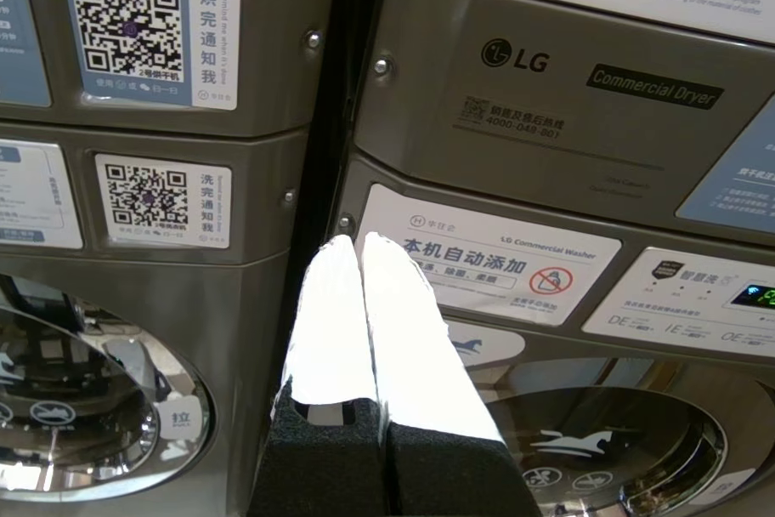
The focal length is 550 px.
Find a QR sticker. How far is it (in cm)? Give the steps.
Position in the image: (127, 6)
Edges: (77, 20), (182, 33)
Size in pixels = sqrt((182 - 77)**2 + (33 - 20)**2) = 106 px
Real size ~ 6.3 cm
Depth = focal length * real size / size in pixels = 550 * 6.3 / 106 = 32.7 cm
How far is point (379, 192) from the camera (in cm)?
41.7
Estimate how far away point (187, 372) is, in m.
0.635
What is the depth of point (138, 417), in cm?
72.1
